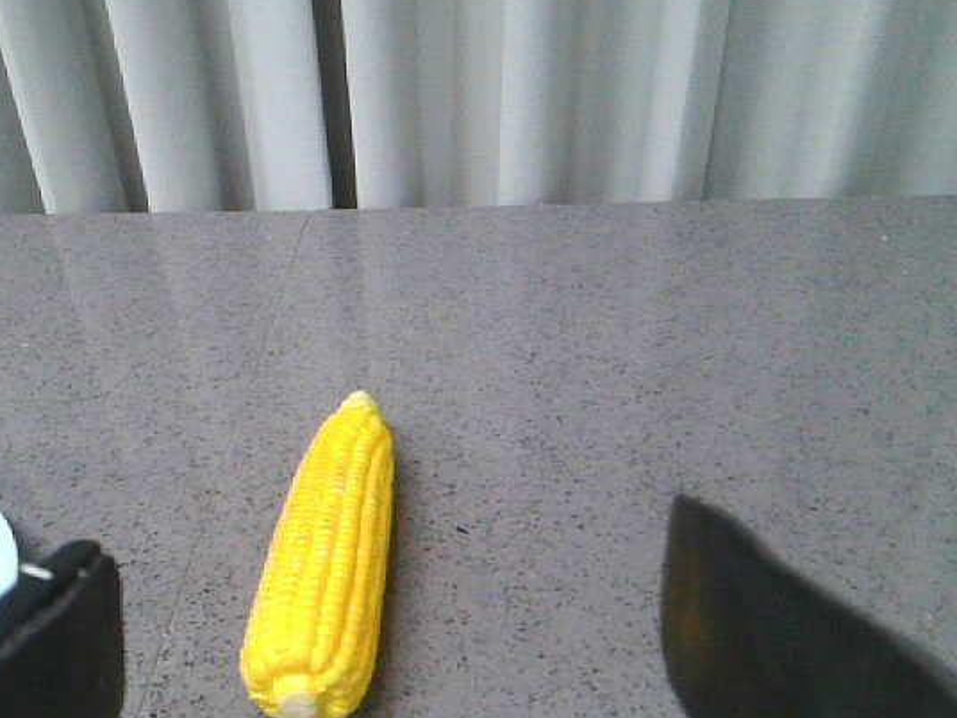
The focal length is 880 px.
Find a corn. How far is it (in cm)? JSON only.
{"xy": [307, 652], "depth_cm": 30.4}
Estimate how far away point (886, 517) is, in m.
0.404
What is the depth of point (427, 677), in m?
0.347
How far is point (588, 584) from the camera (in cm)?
38.0
